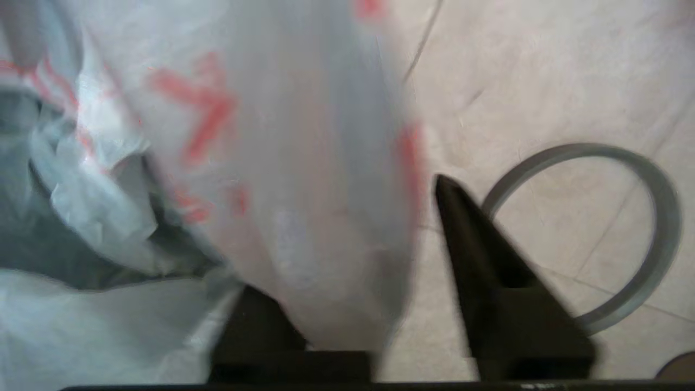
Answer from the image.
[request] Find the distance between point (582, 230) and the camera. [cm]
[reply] 41 centimetres
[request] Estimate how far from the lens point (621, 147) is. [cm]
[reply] 37 centimetres
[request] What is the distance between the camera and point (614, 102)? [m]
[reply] 0.35 metres
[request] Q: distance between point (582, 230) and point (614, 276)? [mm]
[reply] 89 millimetres
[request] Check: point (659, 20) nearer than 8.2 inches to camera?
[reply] no
